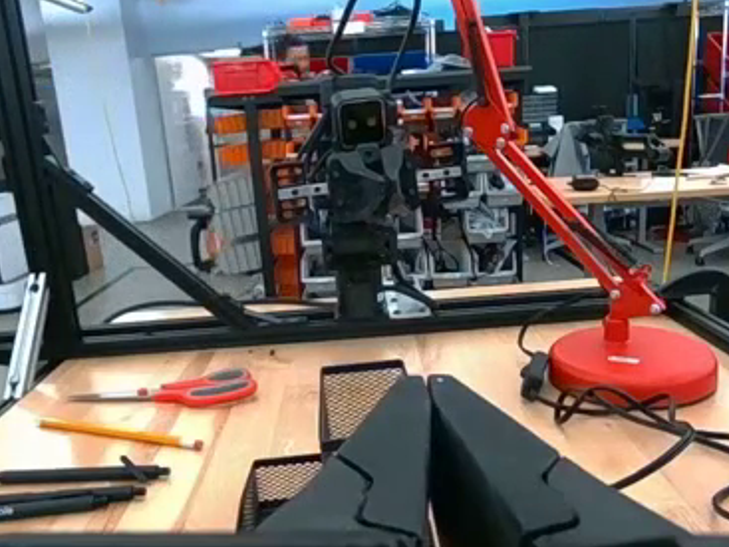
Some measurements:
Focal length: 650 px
### Q: distance between pixel x=255, y=114 and pixel x=287, y=366 in feet?
7 ft

### How far back from the lens is pixel x=255, y=114 in feet?
9 ft

### Camera distance of pixel x=296, y=388 in feet?
2 ft

### Give me the range from the camera to pixel x=287, y=366. Answer in feet.
2 ft

### Is pixel x=54, y=404 or pixel x=257, y=287 the nearer one?
Pixel x=54, y=404

### Between pixel x=239, y=154 and pixel x=654, y=94, what's the distance in feet?
8 ft

### I wonder if pixel x=239, y=154 is further away from the camera than pixel x=654, y=94. Write 1 for yes and 0 for no.
0

